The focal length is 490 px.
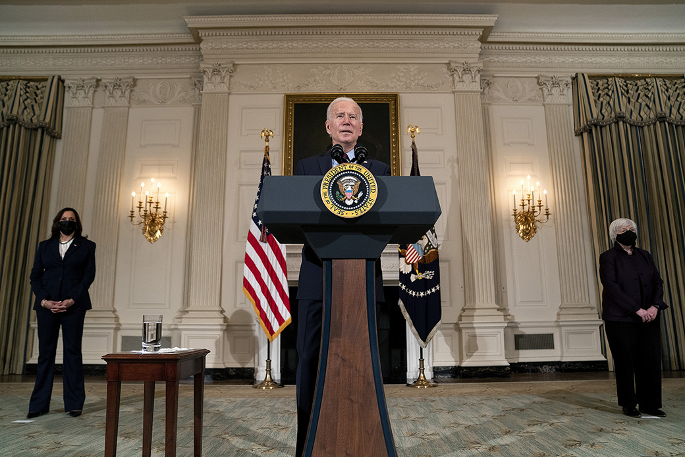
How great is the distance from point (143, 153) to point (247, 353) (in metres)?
3.17

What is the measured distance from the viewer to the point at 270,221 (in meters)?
1.49

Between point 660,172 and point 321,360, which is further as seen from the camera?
point 660,172

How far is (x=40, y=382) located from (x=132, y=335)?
2.89 m

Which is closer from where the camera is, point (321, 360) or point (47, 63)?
point (321, 360)

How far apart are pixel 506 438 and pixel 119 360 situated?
2.06 m

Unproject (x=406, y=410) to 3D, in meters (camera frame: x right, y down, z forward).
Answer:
(0.49, 1.38, 3.71)

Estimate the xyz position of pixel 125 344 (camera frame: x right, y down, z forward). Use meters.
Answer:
(-2.81, 1.50, 6.37)

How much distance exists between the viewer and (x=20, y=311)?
6.40m

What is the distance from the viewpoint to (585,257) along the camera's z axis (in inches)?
261

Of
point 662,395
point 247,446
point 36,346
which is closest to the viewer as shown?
point 247,446

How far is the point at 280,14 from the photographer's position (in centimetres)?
684

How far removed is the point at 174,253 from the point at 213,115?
6.37 ft

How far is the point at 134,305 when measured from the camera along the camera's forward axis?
646 cm

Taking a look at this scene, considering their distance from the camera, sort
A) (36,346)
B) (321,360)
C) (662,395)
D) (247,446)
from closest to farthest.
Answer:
(321,360) → (247,446) → (662,395) → (36,346)

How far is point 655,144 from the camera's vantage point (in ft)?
22.5

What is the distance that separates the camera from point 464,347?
598 centimetres

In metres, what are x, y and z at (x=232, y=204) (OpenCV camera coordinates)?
(-1.44, -0.32, 6.46)

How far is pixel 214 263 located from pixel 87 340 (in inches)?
74.3

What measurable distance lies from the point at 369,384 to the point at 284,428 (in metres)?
1.83

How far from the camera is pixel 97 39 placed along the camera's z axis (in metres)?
7.14

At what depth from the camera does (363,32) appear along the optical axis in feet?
22.4

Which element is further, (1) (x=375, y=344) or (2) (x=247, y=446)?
(2) (x=247, y=446)
